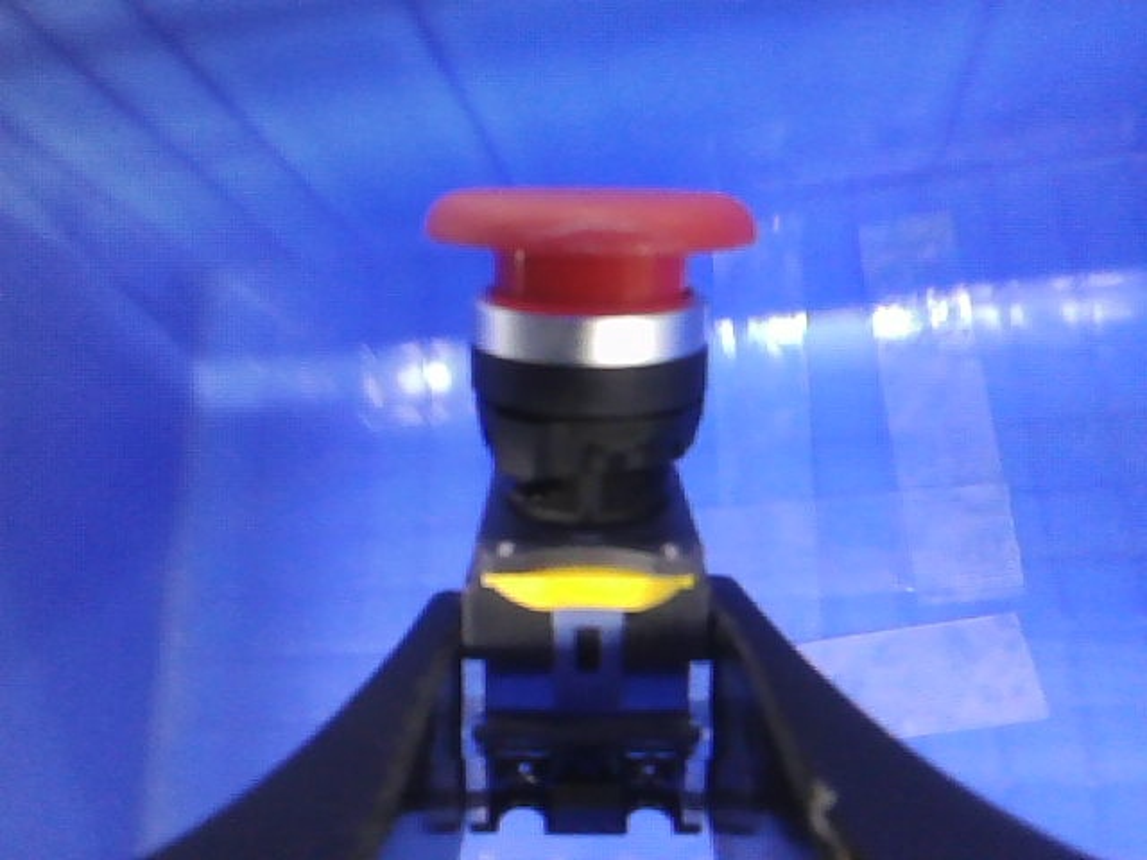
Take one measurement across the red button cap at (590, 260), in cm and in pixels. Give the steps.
Physical size ≈ 1.3 cm
Edge pixels: (590, 189), (590, 314)
Apparent size = 314 − 189 = 125 px
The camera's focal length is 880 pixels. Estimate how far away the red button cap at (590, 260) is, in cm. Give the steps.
Depth = focal length × physical size ÷ apparent size = 880 × 1.3 ÷ 125 = 9.2 cm
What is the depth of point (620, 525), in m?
0.100
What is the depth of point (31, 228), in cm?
26.1
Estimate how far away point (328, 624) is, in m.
0.301
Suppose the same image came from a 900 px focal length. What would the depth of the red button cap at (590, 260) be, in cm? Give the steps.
Depth = focal length × physical size ÷ apparent size = 900 × 1.3 ÷ 125 = 9.4 cm
